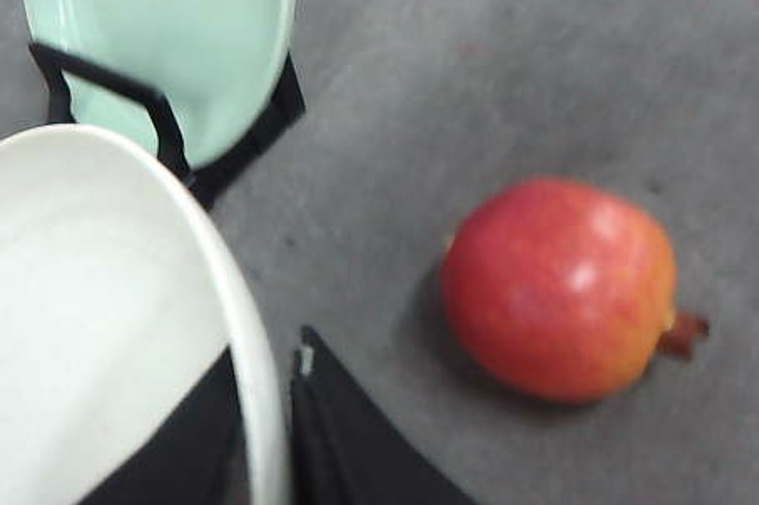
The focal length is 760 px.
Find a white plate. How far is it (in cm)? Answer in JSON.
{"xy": [50, 298], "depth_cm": 17.9}
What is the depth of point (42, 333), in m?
0.180
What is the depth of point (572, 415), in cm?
29.0
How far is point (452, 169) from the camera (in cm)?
38.5
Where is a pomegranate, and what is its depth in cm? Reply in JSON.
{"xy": [557, 276], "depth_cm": 25.1}
